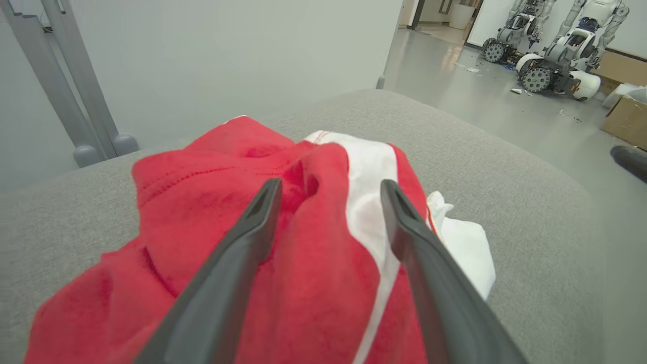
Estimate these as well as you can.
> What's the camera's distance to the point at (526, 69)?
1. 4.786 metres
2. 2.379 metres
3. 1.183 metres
2
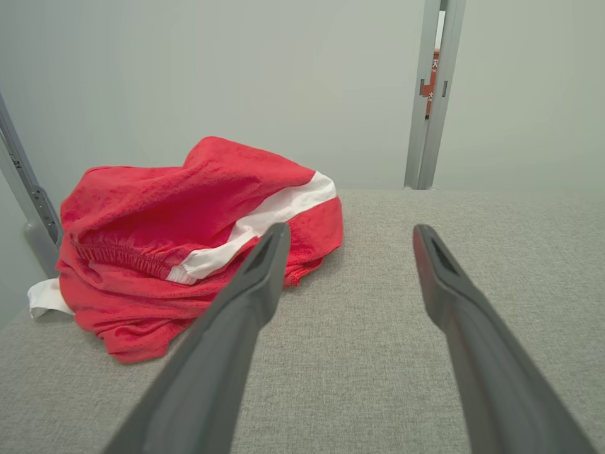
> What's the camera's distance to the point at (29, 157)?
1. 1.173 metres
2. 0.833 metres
2
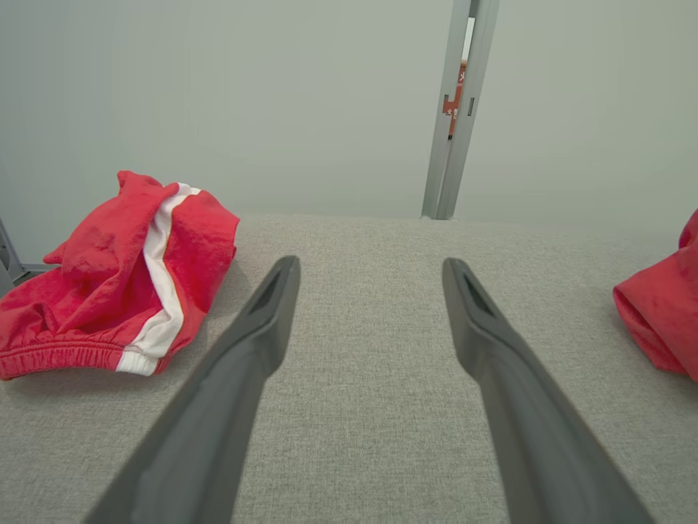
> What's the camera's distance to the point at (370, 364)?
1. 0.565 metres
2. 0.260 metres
2
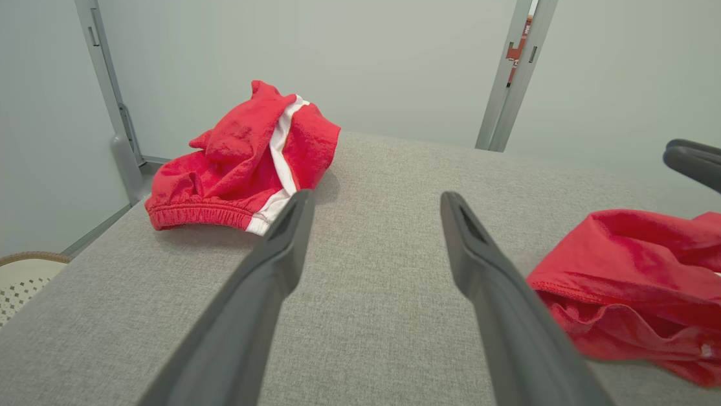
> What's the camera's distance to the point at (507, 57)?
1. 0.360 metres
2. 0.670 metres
2
